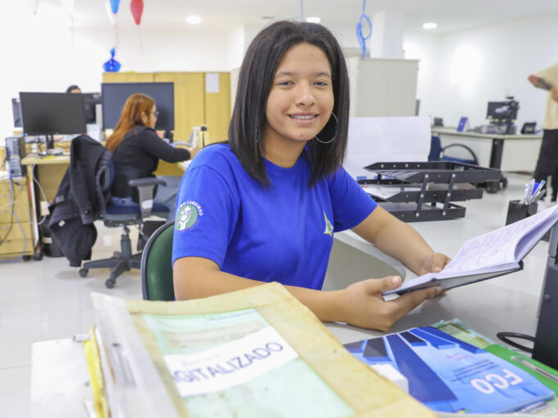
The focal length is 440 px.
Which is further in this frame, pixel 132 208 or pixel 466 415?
pixel 132 208

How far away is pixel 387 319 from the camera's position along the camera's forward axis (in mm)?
764

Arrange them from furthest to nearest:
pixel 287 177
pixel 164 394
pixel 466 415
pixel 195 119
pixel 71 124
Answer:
1. pixel 195 119
2. pixel 71 124
3. pixel 287 177
4. pixel 466 415
5. pixel 164 394

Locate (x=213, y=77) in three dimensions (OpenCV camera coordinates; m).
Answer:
(-0.82, -1.65, 5.58)

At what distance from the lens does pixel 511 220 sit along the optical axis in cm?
131

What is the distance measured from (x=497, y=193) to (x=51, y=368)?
608 centimetres

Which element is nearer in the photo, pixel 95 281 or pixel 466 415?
pixel 466 415

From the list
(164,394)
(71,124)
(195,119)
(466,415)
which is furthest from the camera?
(195,119)

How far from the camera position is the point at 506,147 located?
5754 mm

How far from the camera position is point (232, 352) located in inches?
15.2

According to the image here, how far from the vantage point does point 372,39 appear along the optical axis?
7.31 meters

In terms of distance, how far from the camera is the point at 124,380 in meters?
0.32

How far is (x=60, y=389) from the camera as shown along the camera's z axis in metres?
0.57

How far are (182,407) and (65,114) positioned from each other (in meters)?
3.90

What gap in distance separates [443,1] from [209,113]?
3.72 meters

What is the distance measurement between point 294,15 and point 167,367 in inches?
34.3

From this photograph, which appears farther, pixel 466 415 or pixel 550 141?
pixel 550 141

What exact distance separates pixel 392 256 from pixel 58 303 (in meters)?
2.15

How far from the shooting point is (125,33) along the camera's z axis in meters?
9.00

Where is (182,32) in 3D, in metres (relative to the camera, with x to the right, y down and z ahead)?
(-2.01, -3.69, 9.28)

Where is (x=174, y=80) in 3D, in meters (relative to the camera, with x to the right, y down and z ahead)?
(-1.33, -1.63, 5.64)

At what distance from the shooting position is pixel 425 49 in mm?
9714

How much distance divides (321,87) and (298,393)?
72 cm
